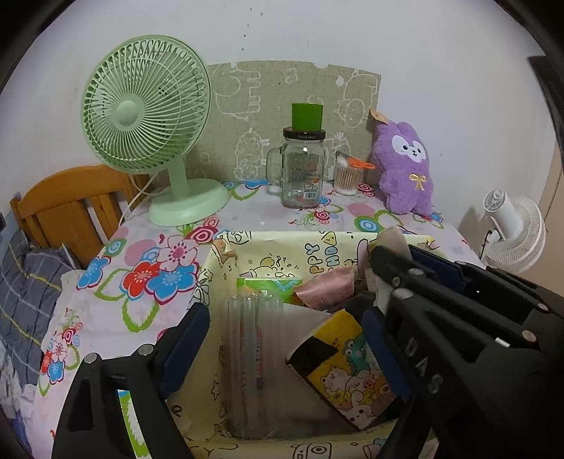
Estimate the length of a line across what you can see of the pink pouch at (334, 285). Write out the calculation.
Real span ≈ 3.8 cm
Edges: (302, 301), (354, 276)
Span in the image = √((354 - 302)² + (301 - 276)²) = 58 px
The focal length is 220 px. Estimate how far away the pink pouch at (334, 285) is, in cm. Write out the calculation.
Depth = focal length × real span / span in the image = 220 × 3.8 / 58 = 14.4 cm
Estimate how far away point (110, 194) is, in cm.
44.8
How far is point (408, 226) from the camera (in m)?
0.357
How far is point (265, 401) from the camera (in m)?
0.110
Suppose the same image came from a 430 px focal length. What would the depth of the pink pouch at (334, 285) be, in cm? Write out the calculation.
Depth = focal length × real span / span in the image = 430 × 3.8 / 58 = 28.2 cm
